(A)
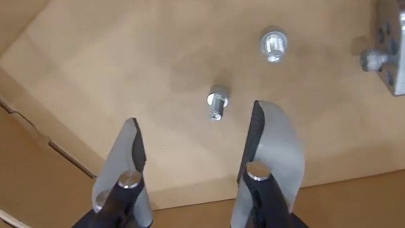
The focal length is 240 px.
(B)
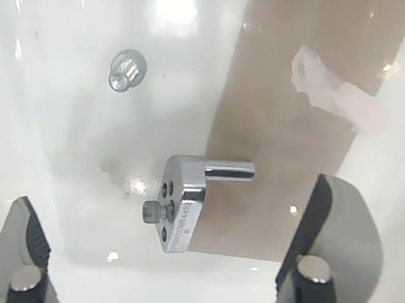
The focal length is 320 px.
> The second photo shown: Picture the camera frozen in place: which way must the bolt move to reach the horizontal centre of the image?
Right.
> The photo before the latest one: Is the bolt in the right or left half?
Right.
